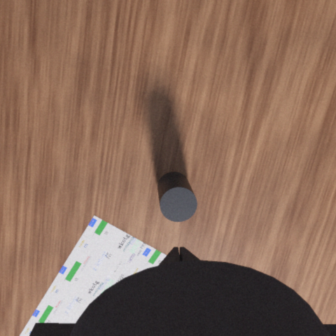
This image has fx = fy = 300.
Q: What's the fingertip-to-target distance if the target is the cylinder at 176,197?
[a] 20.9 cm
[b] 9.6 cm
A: [b] 9.6 cm
